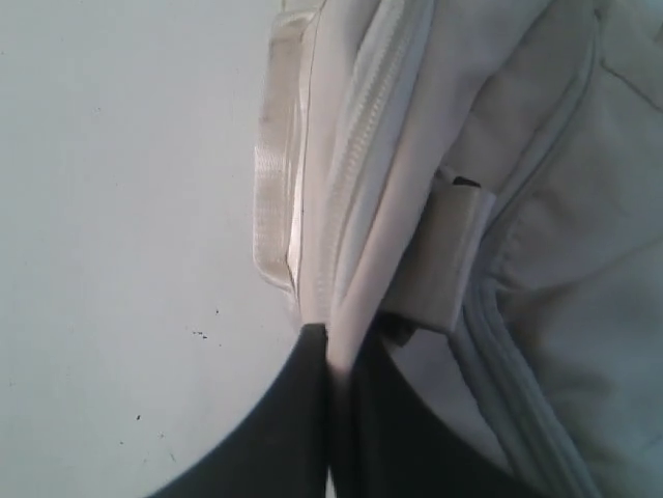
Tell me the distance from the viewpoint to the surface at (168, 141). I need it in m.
Depth: 0.321 m.
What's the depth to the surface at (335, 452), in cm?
I'd estimate 9.7 cm.
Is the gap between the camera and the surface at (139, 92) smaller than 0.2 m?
no
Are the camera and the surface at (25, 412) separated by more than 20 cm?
yes
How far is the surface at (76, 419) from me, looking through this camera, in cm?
Depth: 28.5 cm.
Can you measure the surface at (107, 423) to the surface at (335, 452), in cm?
I get 23.4 cm.
